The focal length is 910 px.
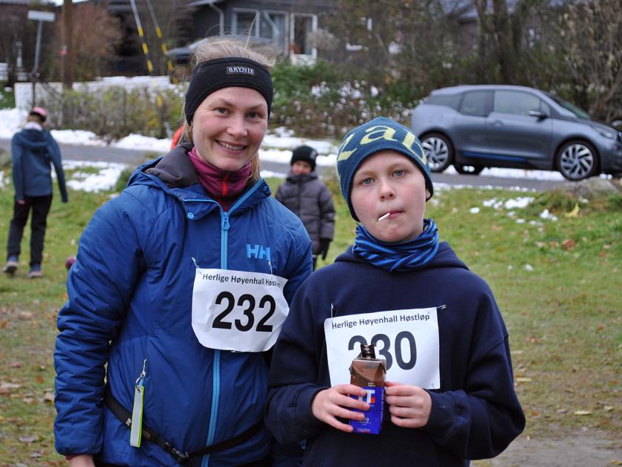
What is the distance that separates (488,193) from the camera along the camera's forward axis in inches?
591

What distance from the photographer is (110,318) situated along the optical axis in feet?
8.74

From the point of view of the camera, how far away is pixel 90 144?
24.9 meters

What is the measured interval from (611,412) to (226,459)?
14.6 feet

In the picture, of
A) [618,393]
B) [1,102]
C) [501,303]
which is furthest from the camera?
[1,102]

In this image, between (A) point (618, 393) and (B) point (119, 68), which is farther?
(B) point (119, 68)

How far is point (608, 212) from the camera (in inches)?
523

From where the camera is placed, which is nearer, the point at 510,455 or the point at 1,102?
the point at 510,455

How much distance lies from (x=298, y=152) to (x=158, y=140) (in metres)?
15.3

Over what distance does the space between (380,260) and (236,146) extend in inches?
24.3

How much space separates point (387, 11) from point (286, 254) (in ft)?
85.4

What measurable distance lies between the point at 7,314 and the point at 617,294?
651cm

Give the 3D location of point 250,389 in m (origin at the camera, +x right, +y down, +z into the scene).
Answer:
(-0.18, 0.47, 2.72)

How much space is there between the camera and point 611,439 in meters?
5.92

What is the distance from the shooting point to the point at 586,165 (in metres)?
17.3

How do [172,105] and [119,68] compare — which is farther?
[119,68]

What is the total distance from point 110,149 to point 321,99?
23.8 feet

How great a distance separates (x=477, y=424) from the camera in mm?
2419

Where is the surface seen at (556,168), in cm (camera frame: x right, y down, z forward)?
(478, -126, 1771)

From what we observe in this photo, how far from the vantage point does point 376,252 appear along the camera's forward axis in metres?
2.54

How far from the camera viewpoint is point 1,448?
569 centimetres

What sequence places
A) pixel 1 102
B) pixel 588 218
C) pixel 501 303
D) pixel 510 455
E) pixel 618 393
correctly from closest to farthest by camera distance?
pixel 510 455 → pixel 618 393 → pixel 501 303 → pixel 588 218 → pixel 1 102

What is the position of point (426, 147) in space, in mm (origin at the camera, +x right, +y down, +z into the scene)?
(2382, -1764, 18717)
